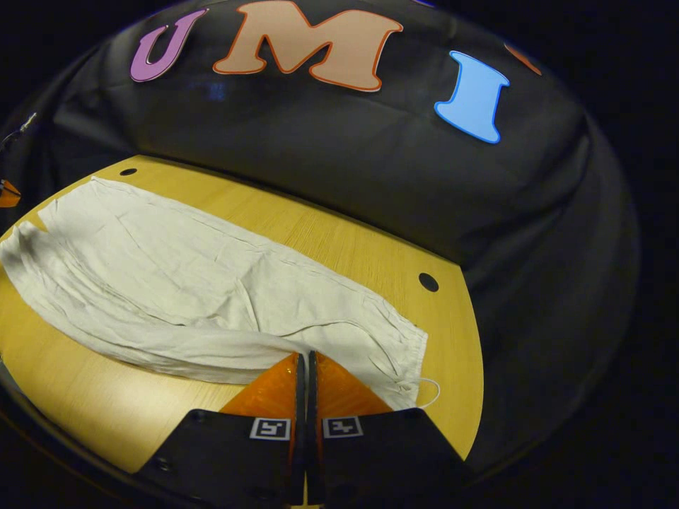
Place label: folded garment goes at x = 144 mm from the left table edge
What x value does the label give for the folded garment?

The label gives an x value of 144 mm.

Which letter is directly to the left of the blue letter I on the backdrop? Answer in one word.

M

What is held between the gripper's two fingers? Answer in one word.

Nothing

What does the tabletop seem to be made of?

It seems to be made of light, yellowish wood.

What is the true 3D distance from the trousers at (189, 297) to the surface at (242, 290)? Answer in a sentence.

From the trousers at (189, 297) to the surface at (242, 290) it is 7.2 cm.

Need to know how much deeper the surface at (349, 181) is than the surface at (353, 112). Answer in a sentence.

With the surface at (353, 112) set to zero depth, the surface at (349, 181) sits at 9.5 cm.

